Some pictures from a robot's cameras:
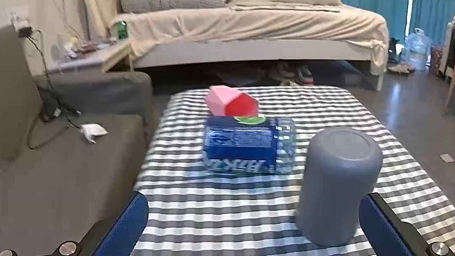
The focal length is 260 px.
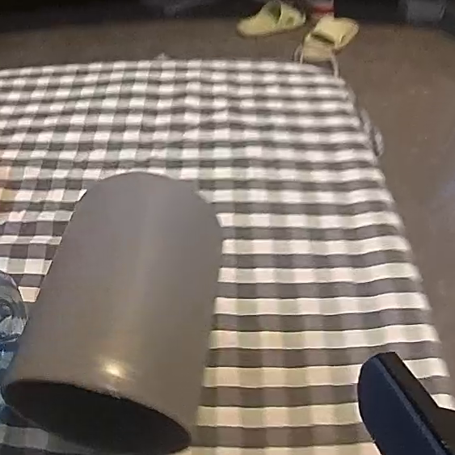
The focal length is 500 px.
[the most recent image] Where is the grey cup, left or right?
left

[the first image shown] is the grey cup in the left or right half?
right

